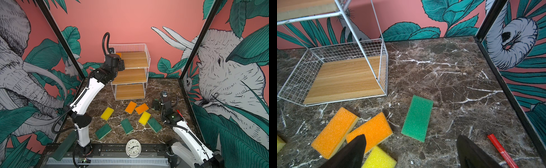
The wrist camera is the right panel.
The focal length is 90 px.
Operator: Tell me whether the jaws would still fall short of the green sponge at (417, 118) once pushed 4 in along their axis.
(a) No (b) Yes
Robot: (b)
Operator: Is the green sponge at (417, 118) further left than the gripper is?
(a) No (b) Yes
Robot: (a)
